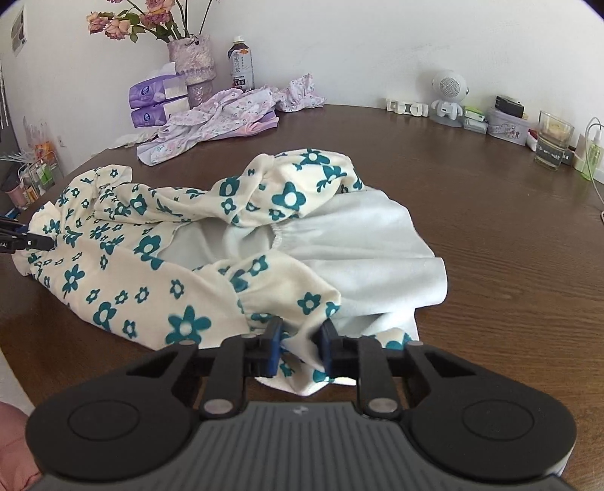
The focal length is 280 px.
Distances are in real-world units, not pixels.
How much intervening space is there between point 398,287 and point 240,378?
12.6 centimetres

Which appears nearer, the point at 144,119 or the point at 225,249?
the point at 225,249

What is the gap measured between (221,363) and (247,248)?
15.2 cm

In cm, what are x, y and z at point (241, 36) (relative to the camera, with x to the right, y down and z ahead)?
(-15.7, -58.2, 56.5)

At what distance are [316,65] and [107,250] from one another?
2.186 ft

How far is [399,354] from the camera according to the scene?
0.084 metres

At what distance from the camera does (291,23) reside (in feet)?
1.777

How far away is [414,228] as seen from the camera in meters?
0.235

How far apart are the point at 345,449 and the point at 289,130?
1.731 ft

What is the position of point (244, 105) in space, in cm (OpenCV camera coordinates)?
(-12.3, -32.7, 54.2)

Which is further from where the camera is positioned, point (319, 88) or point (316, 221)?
point (319, 88)

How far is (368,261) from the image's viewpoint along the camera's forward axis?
182 millimetres

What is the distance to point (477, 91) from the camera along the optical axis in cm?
50.1

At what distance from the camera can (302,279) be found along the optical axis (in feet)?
0.529

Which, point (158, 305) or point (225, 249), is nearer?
point (158, 305)

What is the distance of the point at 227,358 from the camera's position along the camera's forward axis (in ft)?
0.257

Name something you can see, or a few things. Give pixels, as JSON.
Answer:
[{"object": "glass", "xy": [553, 140]}]

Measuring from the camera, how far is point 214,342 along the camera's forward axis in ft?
0.491
